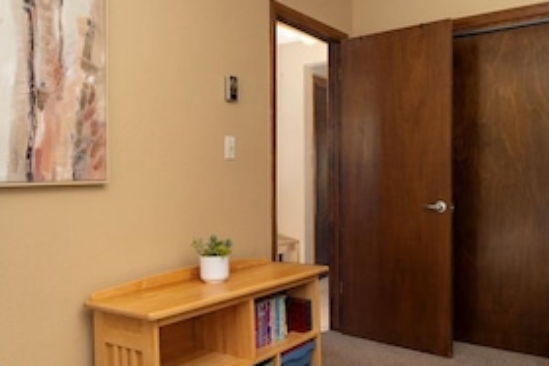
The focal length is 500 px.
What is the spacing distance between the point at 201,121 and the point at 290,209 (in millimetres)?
2788

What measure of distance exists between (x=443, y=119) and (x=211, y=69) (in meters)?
1.41

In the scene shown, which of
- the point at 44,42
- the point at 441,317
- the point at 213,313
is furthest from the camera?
the point at 441,317

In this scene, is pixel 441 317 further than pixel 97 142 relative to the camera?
Yes

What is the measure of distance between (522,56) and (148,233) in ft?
7.84

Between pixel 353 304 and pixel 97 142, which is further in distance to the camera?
pixel 353 304

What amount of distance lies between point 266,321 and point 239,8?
61.1 inches

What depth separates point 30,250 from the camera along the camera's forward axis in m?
1.71

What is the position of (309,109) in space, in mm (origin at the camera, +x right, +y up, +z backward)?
(356, 728, -4900)

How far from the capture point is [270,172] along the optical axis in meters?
2.77

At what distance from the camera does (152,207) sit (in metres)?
2.13

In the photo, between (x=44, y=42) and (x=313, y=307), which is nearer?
(x=44, y=42)

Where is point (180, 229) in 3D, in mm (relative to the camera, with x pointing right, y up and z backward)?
(-422, -207, -2259)

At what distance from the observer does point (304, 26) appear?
308cm

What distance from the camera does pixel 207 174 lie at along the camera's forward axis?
2.40m

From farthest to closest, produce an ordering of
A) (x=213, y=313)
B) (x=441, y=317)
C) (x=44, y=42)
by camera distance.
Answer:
(x=441, y=317), (x=213, y=313), (x=44, y=42)

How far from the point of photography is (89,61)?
6.04 ft

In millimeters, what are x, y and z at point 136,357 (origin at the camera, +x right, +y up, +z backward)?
(-472, -600, -1739)

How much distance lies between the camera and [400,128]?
10.2ft

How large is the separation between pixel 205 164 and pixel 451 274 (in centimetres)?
161

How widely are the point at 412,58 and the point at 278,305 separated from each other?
174 centimetres

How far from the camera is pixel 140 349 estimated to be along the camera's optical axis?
1.72m

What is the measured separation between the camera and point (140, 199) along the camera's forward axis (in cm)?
208
